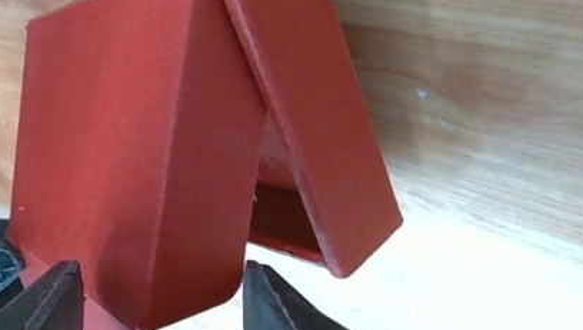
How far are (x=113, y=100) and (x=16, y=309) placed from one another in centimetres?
6.1

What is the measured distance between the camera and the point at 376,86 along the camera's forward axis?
0.17 metres

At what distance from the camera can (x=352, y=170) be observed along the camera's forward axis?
0.15m

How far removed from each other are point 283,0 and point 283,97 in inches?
0.77

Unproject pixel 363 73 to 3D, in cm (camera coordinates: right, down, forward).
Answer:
(1.8, -2.4, 16.8)

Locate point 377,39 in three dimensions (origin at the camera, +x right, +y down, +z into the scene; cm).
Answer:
(2.0, -3.1, 16.0)

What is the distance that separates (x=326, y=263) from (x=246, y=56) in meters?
0.05

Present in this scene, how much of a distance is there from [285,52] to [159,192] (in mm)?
39

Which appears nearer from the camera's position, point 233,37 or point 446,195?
point 233,37

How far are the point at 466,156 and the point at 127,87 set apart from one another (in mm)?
84

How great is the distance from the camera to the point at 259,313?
12.1cm

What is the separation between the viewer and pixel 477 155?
160 mm

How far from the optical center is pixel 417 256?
191mm

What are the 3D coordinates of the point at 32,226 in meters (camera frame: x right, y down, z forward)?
(-0.083, 0.019, 0.185)

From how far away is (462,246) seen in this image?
179 millimetres

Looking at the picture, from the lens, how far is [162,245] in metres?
0.13

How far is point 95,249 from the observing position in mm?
146

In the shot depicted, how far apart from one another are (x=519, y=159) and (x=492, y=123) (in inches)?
0.41

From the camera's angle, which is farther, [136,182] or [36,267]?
[36,267]

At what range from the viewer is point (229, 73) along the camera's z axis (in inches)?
5.04
